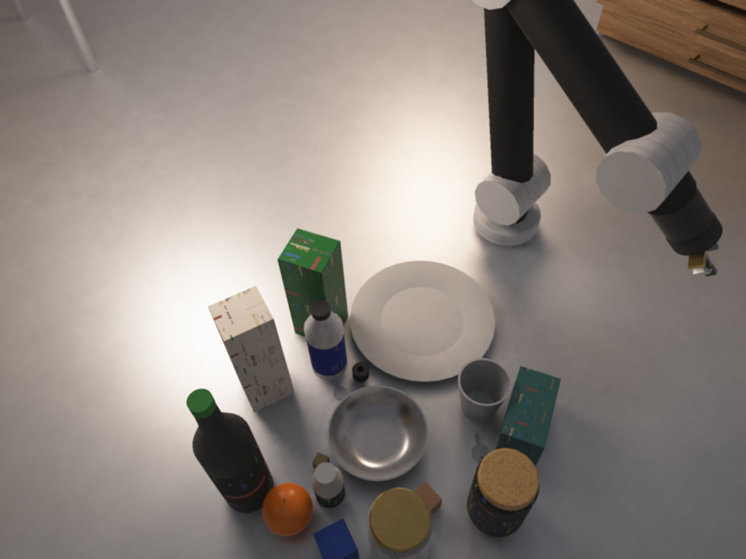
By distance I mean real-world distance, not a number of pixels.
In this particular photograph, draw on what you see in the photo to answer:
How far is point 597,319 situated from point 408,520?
21.45 inches

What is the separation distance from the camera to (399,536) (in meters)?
0.752

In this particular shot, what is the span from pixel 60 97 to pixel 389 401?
1.186m

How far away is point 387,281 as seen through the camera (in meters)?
1.154

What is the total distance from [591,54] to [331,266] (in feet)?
1.568

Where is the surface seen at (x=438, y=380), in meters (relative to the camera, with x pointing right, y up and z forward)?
(0.109, -0.168, 1.021)

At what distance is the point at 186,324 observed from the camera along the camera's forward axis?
1.121 m

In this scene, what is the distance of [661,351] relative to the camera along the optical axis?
1.061 meters

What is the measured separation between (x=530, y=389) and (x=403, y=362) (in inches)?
8.66

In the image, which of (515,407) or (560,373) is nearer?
(515,407)

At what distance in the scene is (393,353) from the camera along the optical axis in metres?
1.063

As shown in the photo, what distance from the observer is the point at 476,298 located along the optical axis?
44.23 inches

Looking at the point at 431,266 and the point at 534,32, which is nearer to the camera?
the point at 534,32

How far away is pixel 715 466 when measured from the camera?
0.937 meters

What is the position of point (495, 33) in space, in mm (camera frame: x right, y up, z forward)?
(186, 375, 934)

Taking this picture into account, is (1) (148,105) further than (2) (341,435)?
Yes

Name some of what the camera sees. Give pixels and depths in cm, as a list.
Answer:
- bottle (326,341): 94.7 cm
- jar (399,525): 76.0 cm

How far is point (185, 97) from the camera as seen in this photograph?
5.030 feet
